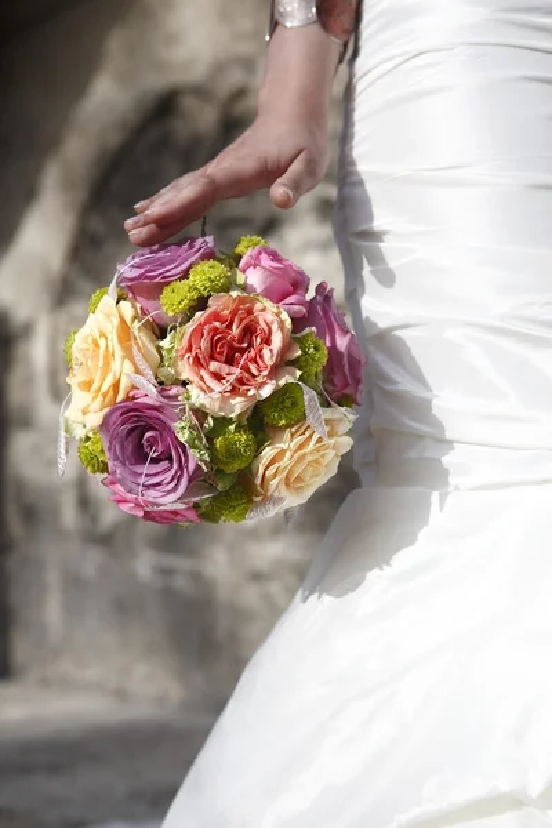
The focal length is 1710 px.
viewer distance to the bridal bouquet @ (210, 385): 118.7 cm
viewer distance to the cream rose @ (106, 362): 122.4 cm
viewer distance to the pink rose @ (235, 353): 120.2 cm
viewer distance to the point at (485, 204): 124.0 cm
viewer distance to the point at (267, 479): 121.5 cm
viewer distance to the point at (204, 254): 124.6 cm
